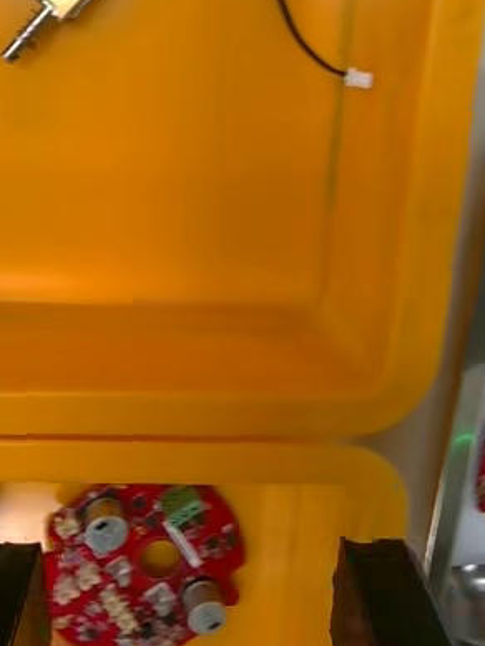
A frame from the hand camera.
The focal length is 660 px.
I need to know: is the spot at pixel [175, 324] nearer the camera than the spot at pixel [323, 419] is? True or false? False.
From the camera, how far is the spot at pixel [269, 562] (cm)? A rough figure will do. Around 31 centimeters.
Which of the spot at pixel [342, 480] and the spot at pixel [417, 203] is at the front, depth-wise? The spot at pixel [417, 203] is closest.
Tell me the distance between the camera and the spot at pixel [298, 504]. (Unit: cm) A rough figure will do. Roughly 30 centimeters.
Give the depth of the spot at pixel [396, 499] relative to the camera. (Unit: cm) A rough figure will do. Around 23 centimeters.
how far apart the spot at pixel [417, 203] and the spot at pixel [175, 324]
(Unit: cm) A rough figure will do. About 10 centimeters, straight-line.
